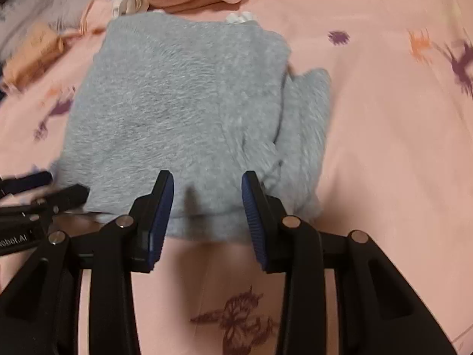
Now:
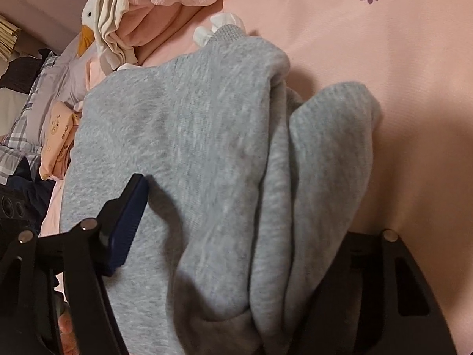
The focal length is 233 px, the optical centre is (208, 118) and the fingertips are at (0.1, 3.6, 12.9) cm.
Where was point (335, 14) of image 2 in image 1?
[312, 42]
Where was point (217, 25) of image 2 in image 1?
[247, 18]
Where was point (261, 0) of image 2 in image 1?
[269, 17]
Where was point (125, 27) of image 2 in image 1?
out of view
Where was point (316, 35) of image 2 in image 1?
[298, 48]
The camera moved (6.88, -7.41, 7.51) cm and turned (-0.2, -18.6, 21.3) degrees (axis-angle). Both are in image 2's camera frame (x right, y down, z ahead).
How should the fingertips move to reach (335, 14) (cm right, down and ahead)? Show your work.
In image 1: (312, 42)
Lens distortion: too large to triangulate
Depth by eye ≈ 12.1 cm
Right of the camera ≈ 8.0 cm
Down from the camera ≈ -6.5 cm
From the fingertips = (right, down, depth) - fingertips = (8.0, -6.5, 12.1) - (0.1, 3.6, 12.9) = (7.9, -10.1, -0.8) cm
Between the fingers? no
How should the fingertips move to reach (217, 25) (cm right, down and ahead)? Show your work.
In image 1: (247, 18)
Lens distortion: small
Corrected for the turn = (247, 18) rotated by (0.2, 18.6, -21.3) degrees = (285, -14)
Shift in x = 285 - 217 = 68 px
Pixels from centre = 285 - 208 = 77 px
Depth = (focal length * move right - pixels from centre * move ahead) / shift = (233 * 6.88 - 77 * 7.51) / 68 = (1603.04 - 578.27) / 68 = 1024.77 / 68 = 15.1 cm
Right of the camera ≈ 0.6 cm
Down from the camera ≈ -6.3 cm
From the fingertips = (right, down, depth) - fingertips = (0.6, -6.3, 15.1) - (0.1, 3.6, 12.9) = (0.5, -9.9, 2.2) cm
Between the fingers? no
